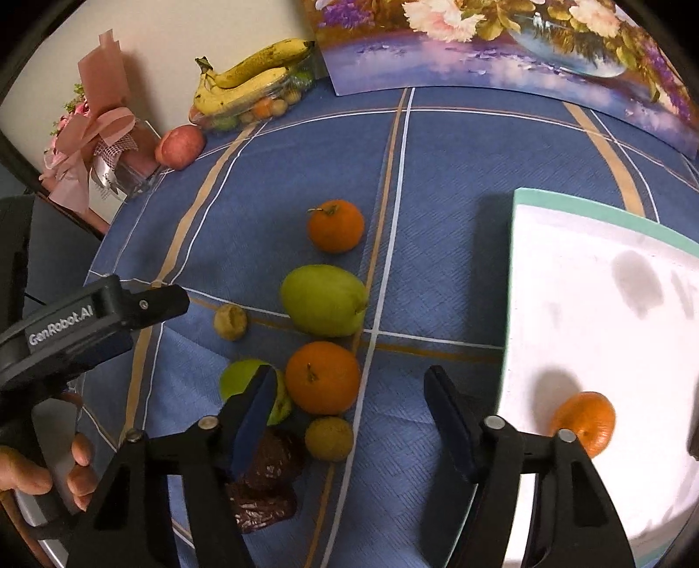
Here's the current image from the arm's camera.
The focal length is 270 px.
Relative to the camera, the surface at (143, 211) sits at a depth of 13.7 in.
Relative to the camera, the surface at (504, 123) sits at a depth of 7.0 in.
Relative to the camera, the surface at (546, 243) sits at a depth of 5.3 in.
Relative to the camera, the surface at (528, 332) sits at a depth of 4.8 in.
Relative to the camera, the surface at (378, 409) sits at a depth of 5.4 in.
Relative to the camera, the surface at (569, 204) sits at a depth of 4.5 in.
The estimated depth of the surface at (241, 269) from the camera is 8.0 in.
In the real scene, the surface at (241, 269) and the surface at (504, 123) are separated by 10.7 in, point to point.
